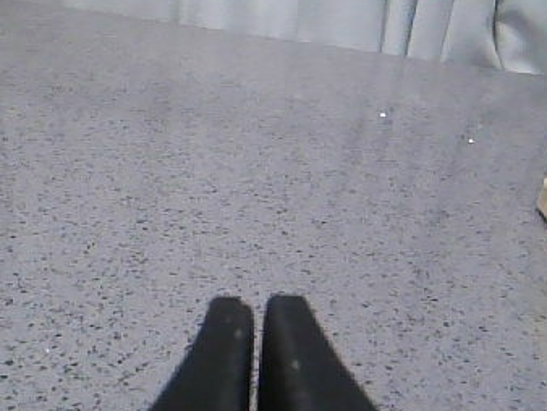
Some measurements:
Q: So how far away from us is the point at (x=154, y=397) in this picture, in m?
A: Approx. 0.265 meters.
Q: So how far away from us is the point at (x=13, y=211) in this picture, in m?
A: Approx. 0.365 meters.
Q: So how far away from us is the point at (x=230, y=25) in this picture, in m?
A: Approx. 0.772 meters.
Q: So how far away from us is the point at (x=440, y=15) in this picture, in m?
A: Approx. 0.750 meters.
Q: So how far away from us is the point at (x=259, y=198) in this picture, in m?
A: Approx. 0.416 meters.
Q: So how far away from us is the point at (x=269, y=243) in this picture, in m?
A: Approx. 0.372 meters.
